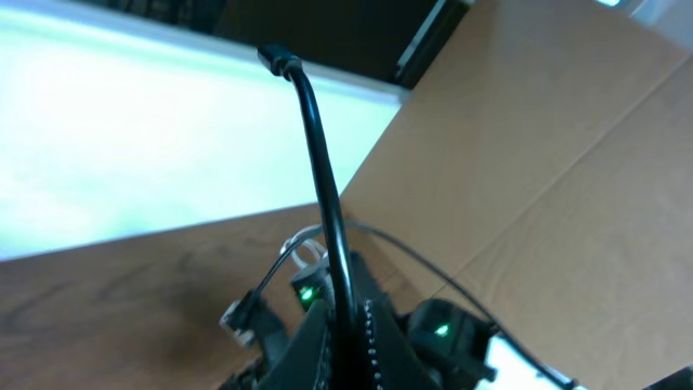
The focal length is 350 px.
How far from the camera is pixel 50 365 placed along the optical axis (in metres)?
0.45

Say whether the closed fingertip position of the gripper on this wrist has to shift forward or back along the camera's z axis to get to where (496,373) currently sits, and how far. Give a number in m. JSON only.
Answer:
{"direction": "forward", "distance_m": 0.165}

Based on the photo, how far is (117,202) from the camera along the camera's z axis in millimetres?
566

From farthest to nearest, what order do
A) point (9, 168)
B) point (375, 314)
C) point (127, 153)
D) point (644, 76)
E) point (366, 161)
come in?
point (366, 161)
point (644, 76)
point (127, 153)
point (9, 168)
point (375, 314)

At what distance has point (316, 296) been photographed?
0.970 feet

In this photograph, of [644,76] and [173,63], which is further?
[644,76]

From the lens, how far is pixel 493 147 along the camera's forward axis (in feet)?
2.70

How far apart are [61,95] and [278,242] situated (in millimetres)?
522

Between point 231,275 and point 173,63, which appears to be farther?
point 231,275

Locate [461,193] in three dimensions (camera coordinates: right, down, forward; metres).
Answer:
(0.283, -0.005, 0.882)

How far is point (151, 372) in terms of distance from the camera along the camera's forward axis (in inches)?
19.77

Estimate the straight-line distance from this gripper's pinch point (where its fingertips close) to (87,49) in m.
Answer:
0.46

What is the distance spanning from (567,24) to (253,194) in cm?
75.1

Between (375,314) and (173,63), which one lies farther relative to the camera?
(173,63)

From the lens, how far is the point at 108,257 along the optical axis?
59.1 centimetres

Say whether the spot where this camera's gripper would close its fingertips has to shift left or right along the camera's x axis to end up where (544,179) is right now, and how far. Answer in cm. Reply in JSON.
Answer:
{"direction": "right", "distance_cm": 42.8}

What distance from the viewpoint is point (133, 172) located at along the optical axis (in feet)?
1.79

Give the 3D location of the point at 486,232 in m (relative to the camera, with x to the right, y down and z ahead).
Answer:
(0.336, 0.090, 0.857)

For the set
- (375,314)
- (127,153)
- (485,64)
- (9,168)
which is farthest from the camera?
(485,64)

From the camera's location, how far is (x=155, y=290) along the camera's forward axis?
0.59 m

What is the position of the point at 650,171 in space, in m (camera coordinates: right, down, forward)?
(0.570, -0.045, 0.658)

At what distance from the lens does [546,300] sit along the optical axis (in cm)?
79.3

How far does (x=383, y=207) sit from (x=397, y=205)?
4.8cm

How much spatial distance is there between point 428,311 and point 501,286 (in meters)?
0.63

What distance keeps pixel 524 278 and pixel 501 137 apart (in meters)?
0.33

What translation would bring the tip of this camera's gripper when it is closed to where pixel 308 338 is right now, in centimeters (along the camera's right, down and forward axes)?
(-0.7, -0.5, -2.5)

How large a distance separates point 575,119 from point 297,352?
829 millimetres
